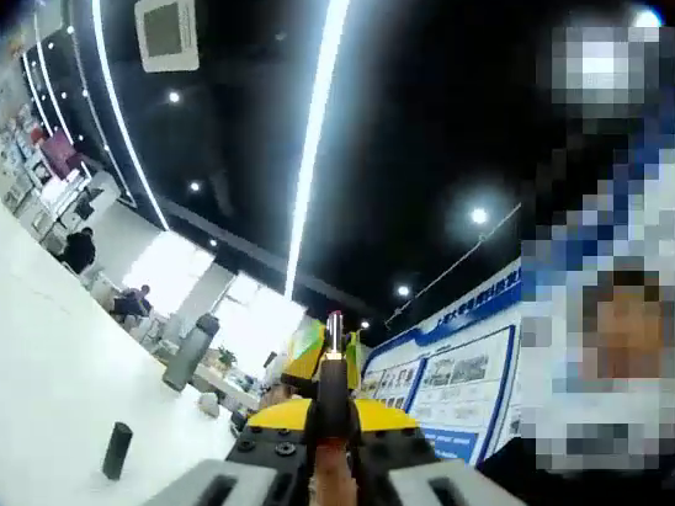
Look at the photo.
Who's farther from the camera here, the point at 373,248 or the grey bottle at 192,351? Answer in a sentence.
Between the point at 373,248 and the grey bottle at 192,351, the greater distance from the camera belongs to the point at 373,248.
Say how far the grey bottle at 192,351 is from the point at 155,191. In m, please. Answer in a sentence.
The grey bottle at 192,351 and the point at 155,191 sit about 4.952 m from each other.
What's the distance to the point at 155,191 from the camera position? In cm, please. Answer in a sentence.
The z-distance from the camera to the point at 155,191 is 408.2 cm.
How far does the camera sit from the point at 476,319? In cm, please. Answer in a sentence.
Looking through the camera, the point at 476,319 is about 208.9 cm away.
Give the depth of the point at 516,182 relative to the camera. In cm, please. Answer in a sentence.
The point at 516,182 is at a depth of 170.7 cm.
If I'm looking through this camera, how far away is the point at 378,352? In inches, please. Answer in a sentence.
From the lens, the point at 378,352 is about 163.3 in away.
